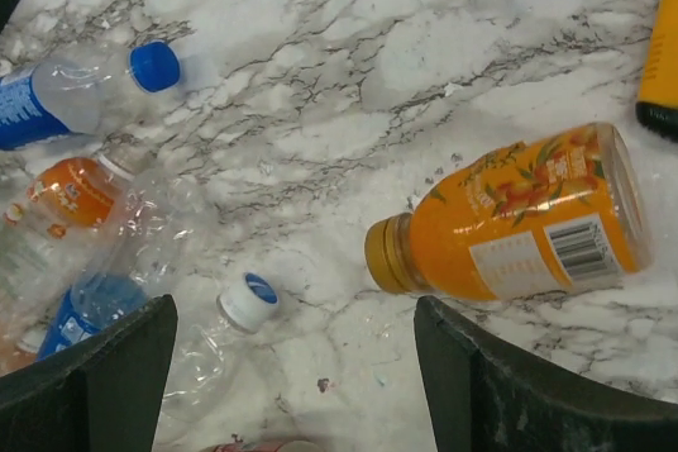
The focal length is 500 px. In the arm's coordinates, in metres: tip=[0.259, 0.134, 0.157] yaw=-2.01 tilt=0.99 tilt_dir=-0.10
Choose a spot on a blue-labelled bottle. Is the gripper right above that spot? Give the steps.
Blue-labelled bottle: pixel (90, 87)
Where the gripper would land: (402, 289)
Error right in the picture ≈ -0.226 m
Error up in the picture ≈ 0.142 m
Picture right, in the arm's axes = (cos(yaw), sin(yaw)) = (cos(-2.01), sin(-2.01)) = (-0.425, -0.905)
Picture up, in the arm's axes = (-sin(yaw), cos(yaw)) = (0.905, -0.425)
Move = error right × picture right + error up × picture up = -0.226 × (-0.425, -0.905) + 0.142 × (0.905, -0.425) = (0.225, 0.144) m
Goal = tip + move = (0.259, 0.134) + (0.225, 0.144) = (0.484, 0.278) m
Distance to move = √(0.225² + 0.144²) = 0.267 m
Lined up (within 0.02 m)? 0.267 ≥ 0.02, so no
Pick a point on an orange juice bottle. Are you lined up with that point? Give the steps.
Orange juice bottle: pixel (543, 217)
Where the gripper would land: (402, 289)
Error right in the picture ≈ 0.067 m
Error up in the picture ≈ 0.029 m
Picture right, in the arm's axes = (cos(yaw), sin(yaw)) = (cos(-2.01), sin(-2.01)) = (-0.425, -0.905)
Picture up, in the arm's axes = (-sin(yaw), cos(yaw)) = (0.905, -0.425)
Move = error right × picture right + error up × picture up = 0.067 × (-0.425, -0.905) + 0.029 × (0.905, -0.425) = (-0.002, -0.073) m
Goal = tip + move = (0.259, 0.134) + (-0.002, -0.073) = (0.257, 0.061) m
Distance to move = √((-0.002)² + (-0.073)²) = 0.073 m
Lined up (within 0.02 m)? 0.073 ≥ 0.02, so no
